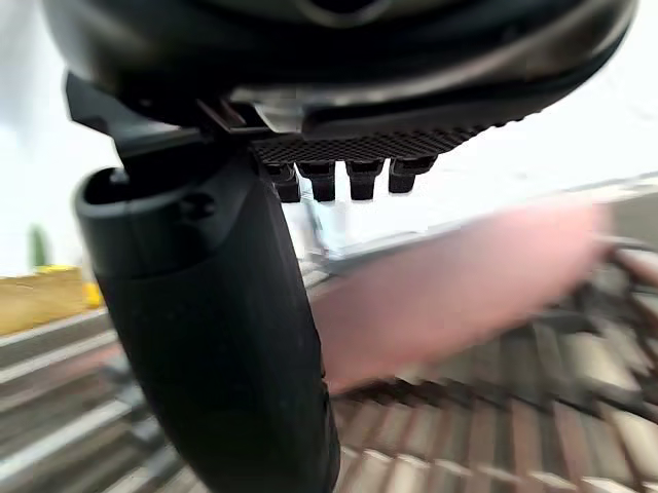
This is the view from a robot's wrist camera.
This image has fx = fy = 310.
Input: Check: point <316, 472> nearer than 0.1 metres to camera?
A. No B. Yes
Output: B
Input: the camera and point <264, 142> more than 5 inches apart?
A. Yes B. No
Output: B
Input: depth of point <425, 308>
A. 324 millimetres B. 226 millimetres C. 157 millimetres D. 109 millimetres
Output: C
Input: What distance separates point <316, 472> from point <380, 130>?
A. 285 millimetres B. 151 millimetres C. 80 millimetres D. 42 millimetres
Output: C
